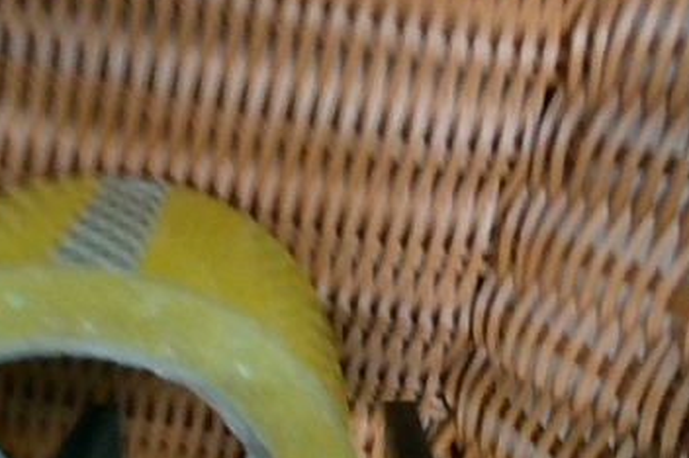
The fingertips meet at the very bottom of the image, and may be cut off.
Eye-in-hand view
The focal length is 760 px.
For the jaws to reach the tape at x=186, y=278, they need to travel 9 mm left, 44 mm up and 29 mm back.
